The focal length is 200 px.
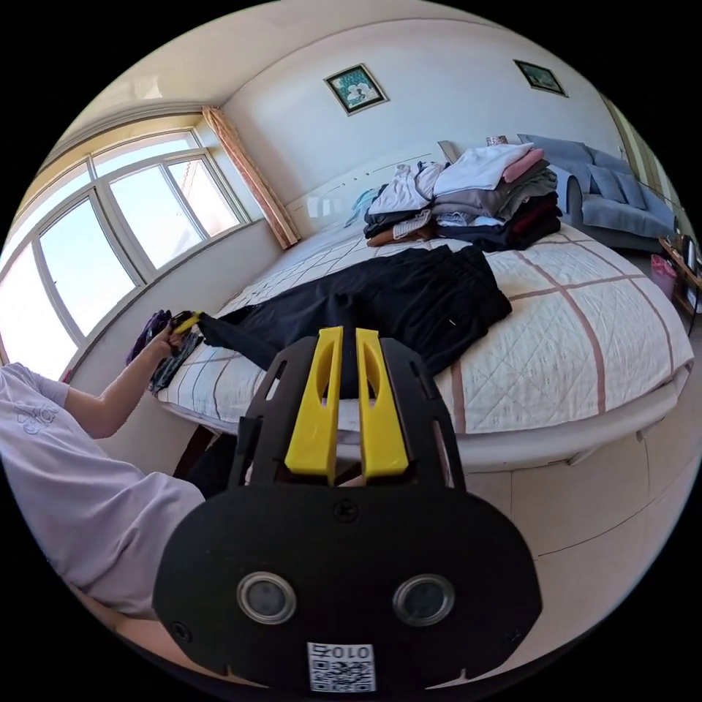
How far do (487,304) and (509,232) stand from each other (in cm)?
24.1

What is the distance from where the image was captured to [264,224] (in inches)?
69.47

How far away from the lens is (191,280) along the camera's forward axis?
3.821 ft

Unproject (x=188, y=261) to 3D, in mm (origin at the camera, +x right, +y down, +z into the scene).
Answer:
(-1231, -724, 1134)

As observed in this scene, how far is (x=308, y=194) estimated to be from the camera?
68.92 inches

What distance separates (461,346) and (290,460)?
0.213 meters

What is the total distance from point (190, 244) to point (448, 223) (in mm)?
1944

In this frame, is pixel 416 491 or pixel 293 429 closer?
pixel 416 491

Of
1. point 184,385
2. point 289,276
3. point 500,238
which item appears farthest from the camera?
point 289,276

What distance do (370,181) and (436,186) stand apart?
1716 millimetres

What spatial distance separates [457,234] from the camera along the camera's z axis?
0.437m

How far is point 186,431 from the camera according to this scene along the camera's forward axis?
1.091 metres

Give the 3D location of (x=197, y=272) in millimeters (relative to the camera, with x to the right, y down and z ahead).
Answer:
(-1169, -647, 1202)

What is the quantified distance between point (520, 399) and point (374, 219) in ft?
2.245

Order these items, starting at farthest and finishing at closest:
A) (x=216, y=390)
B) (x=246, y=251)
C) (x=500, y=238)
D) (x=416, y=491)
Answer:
(x=246, y=251) → (x=216, y=390) → (x=500, y=238) → (x=416, y=491)

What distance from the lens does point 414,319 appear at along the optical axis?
257mm

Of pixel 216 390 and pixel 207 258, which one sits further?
pixel 207 258

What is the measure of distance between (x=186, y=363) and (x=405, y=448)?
984 mm

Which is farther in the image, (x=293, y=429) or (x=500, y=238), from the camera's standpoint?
(x=500, y=238)

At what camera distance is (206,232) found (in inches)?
53.38

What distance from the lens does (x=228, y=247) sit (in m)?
1.421

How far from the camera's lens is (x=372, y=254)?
2.049 feet

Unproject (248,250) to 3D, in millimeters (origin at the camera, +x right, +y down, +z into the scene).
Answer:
(-958, -992, 1594)
